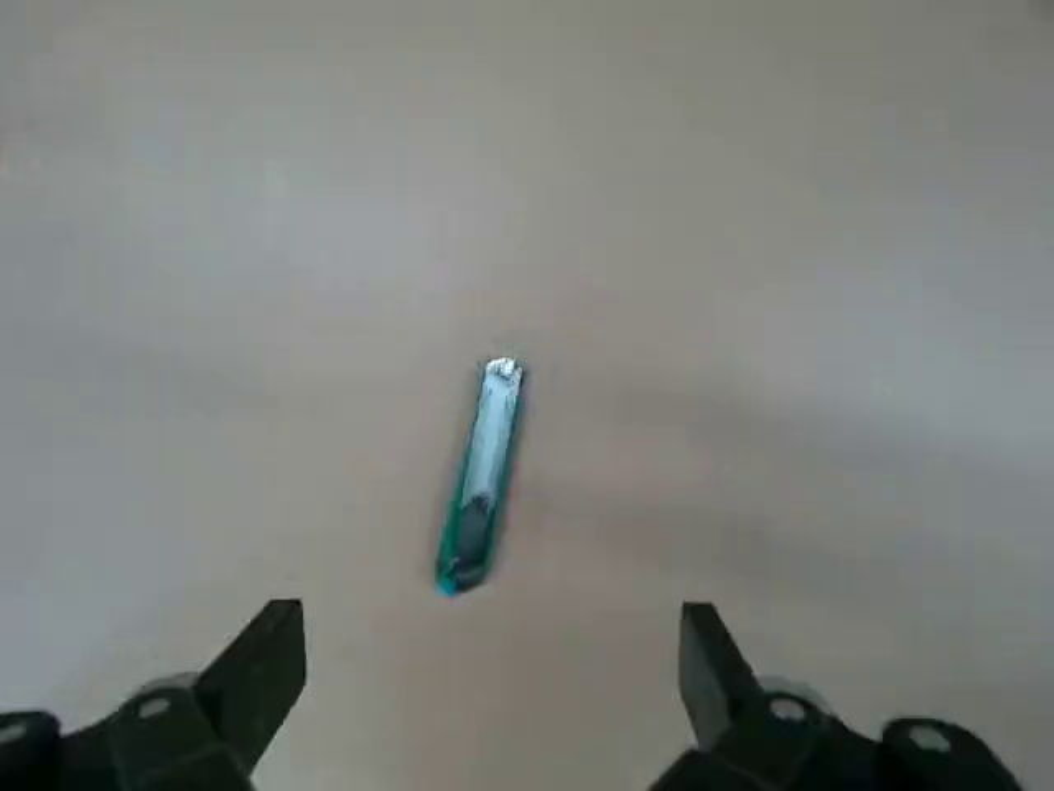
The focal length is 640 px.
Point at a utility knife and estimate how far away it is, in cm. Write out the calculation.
Location: (478, 478)
Edges: (455, 596), (514, 359)
Size in pixels = √((514 - 455)² + (596 - 359)²) = 244 px
Actual size ≈ 17.3 cm
Depth = focal length × actual size / size in pixels = 640 × 17.3 / 244 = 45.4 cm
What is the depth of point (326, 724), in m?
0.468
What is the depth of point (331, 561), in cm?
45.2
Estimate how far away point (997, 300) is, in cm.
42.2
